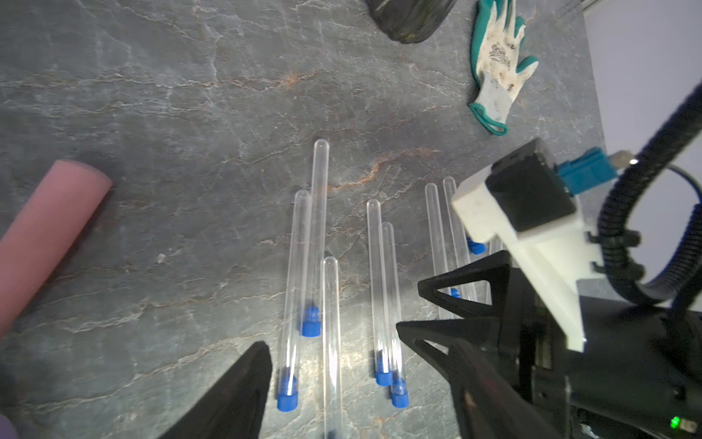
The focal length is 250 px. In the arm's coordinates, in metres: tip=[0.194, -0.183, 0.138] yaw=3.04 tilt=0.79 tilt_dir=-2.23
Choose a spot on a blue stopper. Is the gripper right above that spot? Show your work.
Blue stopper: pixel (313, 322)
Where the gripper would land: (284, 307)
Offset right in the picture ≈ 0.022 m
Offset up in the picture ≈ -0.012 m
Picture right, in the arm's axes = (cos(yaw), sin(yaw)) = (cos(3.04), sin(3.04)) = (-0.995, 0.101)
Picture up, in the arm's axes = (-sin(yaw), cos(yaw)) = (-0.101, -0.995)
Move = offset right × picture right + offset up × picture up = 0.022 × (-0.995, 0.101) + (-0.012) × (-0.101, -0.995) = (-0.021, 0.014) m
New position = tip + move = (0.194, -0.183) + (-0.021, 0.014) = (0.173, -0.169) m
Distance to move = √((-0.021)² + 0.014²) = 0.025 m
Lined up (within 0.02 m)? 0.025 ≥ 0.02, so no
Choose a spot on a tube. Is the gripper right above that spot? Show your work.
Tube: pixel (289, 363)
Where the gripper would land: (284, 307)
Offset right in the picture ≈ 0.006 m
Offset up in the picture ≈ -0.041 m
Picture right, in the arm's axes = (cos(yaw), sin(yaw)) = (cos(3.04), sin(3.04)) = (-0.995, 0.101)
Picture up, in the arm's axes = (-sin(yaw), cos(yaw)) = (-0.101, -0.995)
Move = offset right × picture right + offset up × picture up = 0.006 × (-0.995, 0.101) + (-0.041) × (-0.101, -0.995) = (-0.002, 0.041) m
New position = tip + move = (0.194, -0.183) + (-0.002, 0.041) = (0.192, -0.142) m
Distance to move = √((-0.002)² + 0.041²) = 0.041 m
Lined up (within 0.02 m)? 0.041 ≥ 0.02, so no
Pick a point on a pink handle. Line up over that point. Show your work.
Pink handle: pixel (67, 197)
Where the gripper would land: (284, 307)
Offset right in the picture ≈ -0.128 m
Offset up in the picture ≈ 0.068 m
Picture right, in the arm's axes = (cos(yaw), sin(yaw)) = (cos(3.04), sin(3.04)) = (-0.995, 0.101)
Picture up, in the arm's axes = (-sin(yaw), cos(yaw)) = (-0.101, -0.995)
Move = offset right × picture right + offset up × picture up = -0.128 × (-0.995, 0.101) + 0.068 × (-0.101, -0.995) = (0.120, -0.081) m
New position = tip + move = (0.194, -0.183) + (0.120, -0.081) = (0.314, -0.264) m
Distance to move = √(0.120² + (-0.081)²) = 0.145 m
Lined up before moving (within 0.02 m)? 0.145 ≥ 0.02, so no
